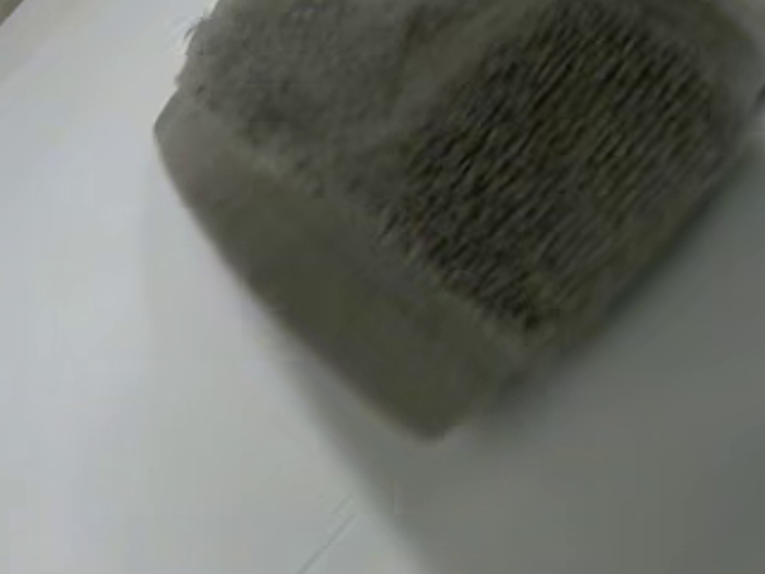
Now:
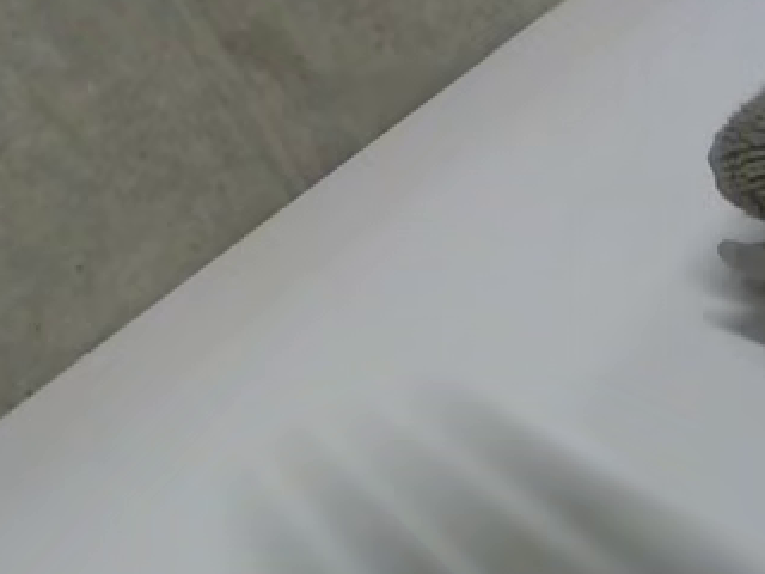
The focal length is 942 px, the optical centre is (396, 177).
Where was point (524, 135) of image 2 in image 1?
out of view
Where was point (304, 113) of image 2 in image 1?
out of view
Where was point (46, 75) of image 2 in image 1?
out of view
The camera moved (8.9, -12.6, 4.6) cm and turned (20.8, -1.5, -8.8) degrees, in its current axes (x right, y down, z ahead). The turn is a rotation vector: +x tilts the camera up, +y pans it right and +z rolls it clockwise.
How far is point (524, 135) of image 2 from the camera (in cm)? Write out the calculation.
In image 1: out of view, so can't triangulate
Estimated depth ≈ 53.0 cm
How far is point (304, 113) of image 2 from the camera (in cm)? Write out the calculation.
In image 1: out of view, so can't triangulate
Estimated depth ≈ 68.1 cm
